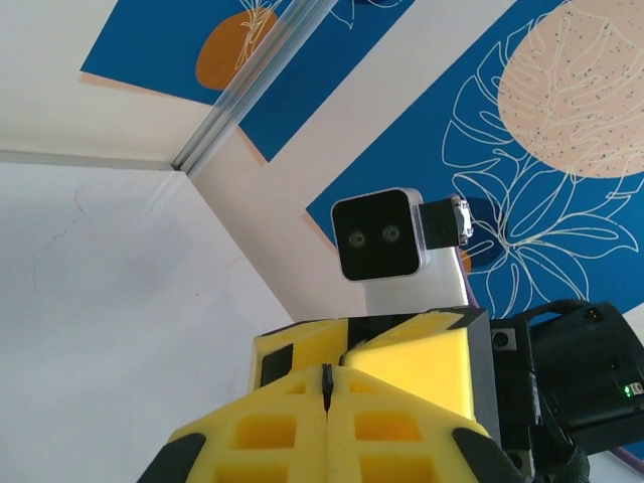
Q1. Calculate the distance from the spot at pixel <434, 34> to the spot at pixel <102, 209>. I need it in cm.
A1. around 54.2 cm

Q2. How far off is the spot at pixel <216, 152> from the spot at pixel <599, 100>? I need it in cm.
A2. around 62.7 cm

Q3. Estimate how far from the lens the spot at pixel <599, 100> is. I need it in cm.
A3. around 51.4 cm

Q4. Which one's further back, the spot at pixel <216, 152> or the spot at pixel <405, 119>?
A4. the spot at pixel <216, 152>

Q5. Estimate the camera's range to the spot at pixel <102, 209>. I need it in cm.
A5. around 53.8 cm

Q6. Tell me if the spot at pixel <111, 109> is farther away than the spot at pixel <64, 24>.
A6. yes

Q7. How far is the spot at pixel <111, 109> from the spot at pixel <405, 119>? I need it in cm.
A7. around 43.9 cm

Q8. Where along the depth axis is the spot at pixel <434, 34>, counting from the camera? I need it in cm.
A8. around 58.9 cm

